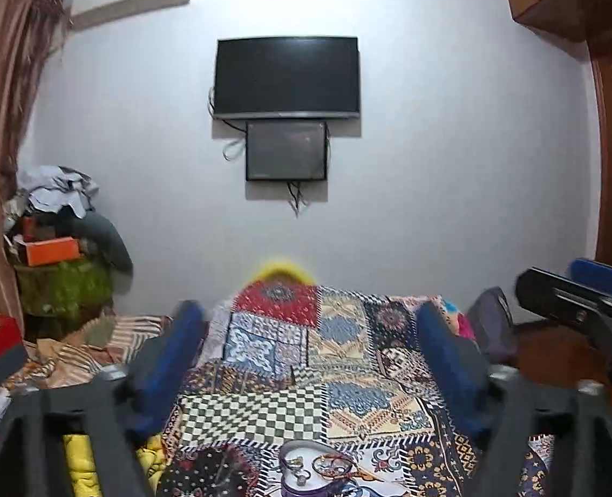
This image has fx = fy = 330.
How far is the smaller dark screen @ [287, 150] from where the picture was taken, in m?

Around 1.55 m.

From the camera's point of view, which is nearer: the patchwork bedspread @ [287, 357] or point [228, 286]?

Closer: the patchwork bedspread @ [287, 357]

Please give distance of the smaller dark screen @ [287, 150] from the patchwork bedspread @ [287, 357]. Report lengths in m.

They're about 1.04 m apart.

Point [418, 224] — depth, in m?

I'd estimate 1.69 m.

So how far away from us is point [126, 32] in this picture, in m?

About 1.47 m.

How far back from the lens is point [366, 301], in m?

Looks like 1.06 m.

